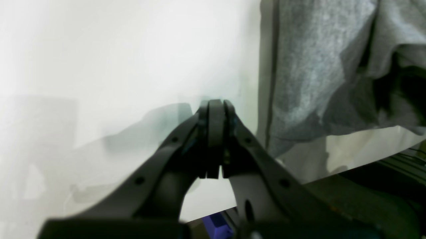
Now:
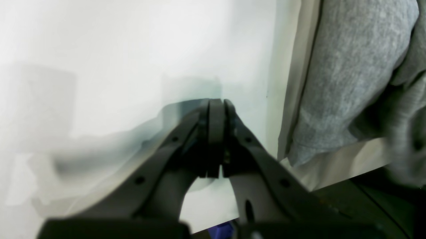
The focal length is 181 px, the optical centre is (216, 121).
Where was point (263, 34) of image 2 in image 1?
[229, 43]
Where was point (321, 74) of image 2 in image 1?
[283, 72]
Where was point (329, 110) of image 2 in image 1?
[293, 103]
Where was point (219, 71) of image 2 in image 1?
[194, 75]
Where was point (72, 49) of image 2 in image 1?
[74, 65]
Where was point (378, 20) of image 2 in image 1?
[321, 23]
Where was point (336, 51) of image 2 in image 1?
[290, 53]
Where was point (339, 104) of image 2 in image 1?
[300, 97]
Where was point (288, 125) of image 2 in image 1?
[264, 120]
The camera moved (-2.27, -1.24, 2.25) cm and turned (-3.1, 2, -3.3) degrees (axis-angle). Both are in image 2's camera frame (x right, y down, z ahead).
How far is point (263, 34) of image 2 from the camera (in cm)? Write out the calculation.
Same point in image 1: (229, 43)
Lens distortion: small
Corrected for the turn = (229, 43) rotated by (3.1, -2, 3.3) degrees = (228, 32)
Parallax in x = 228 - 263 = -35 px
Pixels from centre = 228 - 216 = 12 px
Depth = (focal length * move right - pixels from centre * move ahead) / parallax = (181 * (-2.27) - 12 * 2.25) / (-35) = (-410.87 - 27) / (-35) = -437.87 / (-35) = 12.5 cm
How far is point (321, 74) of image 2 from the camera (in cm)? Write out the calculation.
Same point in image 1: (283, 72)
Lens distortion: small
Corrected for the turn = (283, 72) rotated by (3.1, -2, 3.3) degrees = (280, 66)
Parallax in x = 280 - 321 = -41 px
Pixels from centre = 280 - 216 = 64 px
Depth = (focal length * move right - pixels from centre * move ahead) / parallax = (181 * (-2.27) - 64 * 2.25) / (-41) = (-410.87 - 144) / (-41) = -554.87 / (-41) = 13.5 cm
